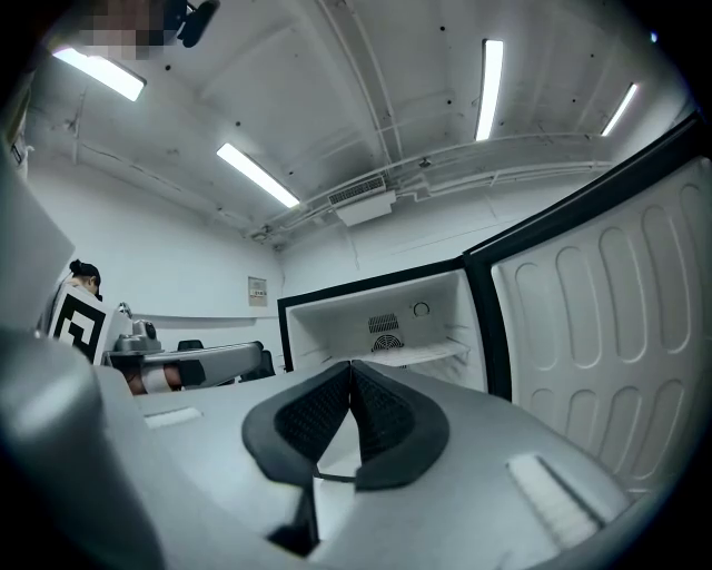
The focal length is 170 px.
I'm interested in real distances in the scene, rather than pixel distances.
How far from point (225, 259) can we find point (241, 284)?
1.738ft

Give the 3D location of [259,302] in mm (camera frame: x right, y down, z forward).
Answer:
(-1867, 393, 3027)

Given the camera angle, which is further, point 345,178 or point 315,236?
point 315,236

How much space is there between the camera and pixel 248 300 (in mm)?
2796

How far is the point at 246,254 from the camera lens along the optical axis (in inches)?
115.90

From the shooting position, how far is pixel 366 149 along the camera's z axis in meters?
2.094

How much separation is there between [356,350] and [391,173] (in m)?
2.755

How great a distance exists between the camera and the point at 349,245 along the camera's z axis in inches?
123.86

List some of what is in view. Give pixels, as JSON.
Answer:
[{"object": "pale shelf", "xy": [417, 357]}]

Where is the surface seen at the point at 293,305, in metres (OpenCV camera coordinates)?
(-0.137, 0.052, 0.357)

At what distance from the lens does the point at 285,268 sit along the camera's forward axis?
3.678 metres

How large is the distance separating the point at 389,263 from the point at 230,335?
2.941 m

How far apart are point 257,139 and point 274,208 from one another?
1313 mm

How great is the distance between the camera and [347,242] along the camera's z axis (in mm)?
3174

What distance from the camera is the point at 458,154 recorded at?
206.2 centimetres

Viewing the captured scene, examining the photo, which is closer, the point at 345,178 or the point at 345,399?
the point at 345,399

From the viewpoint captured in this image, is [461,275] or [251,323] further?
[251,323]

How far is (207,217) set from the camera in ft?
7.393
